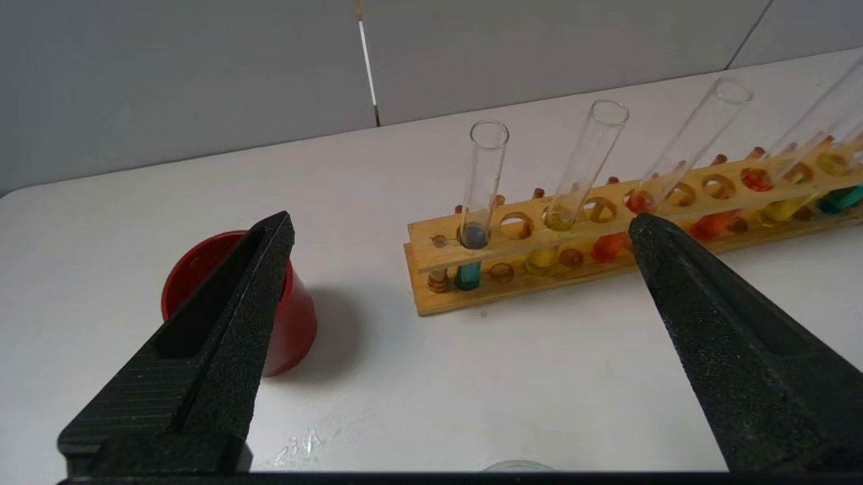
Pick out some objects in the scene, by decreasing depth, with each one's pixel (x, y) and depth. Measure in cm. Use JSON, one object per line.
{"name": "glass test tube", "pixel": [838, 201], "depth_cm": 36.8}
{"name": "red plastic cup", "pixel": [293, 334], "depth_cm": 29.8}
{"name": "clear glass container", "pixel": [508, 466], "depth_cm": 29.3}
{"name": "wooden test tube rack", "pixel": [433, 244], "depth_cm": 28.7}
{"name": "glass test tube", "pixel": [486, 179], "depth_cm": 22.9}
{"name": "glass test tube", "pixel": [727, 96], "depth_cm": 21.1}
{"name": "glass test tube", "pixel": [605, 119], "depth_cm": 21.0}

